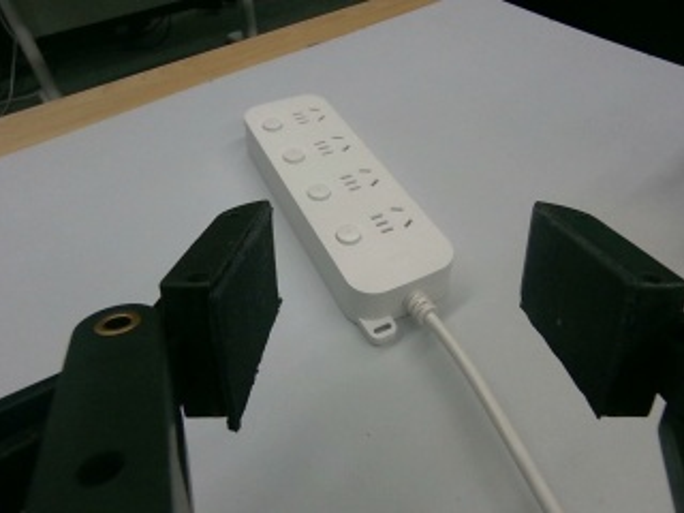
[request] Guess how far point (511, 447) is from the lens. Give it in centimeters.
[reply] 19.9 centimeters.
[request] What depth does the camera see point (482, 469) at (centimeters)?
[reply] 21.3 centimeters.
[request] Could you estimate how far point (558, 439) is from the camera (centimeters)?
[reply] 22.1 centimeters.
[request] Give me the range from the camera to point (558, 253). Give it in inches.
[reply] 3.6 inches.
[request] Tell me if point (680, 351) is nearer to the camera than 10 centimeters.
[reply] Yes.
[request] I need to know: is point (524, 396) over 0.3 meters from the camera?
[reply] No.
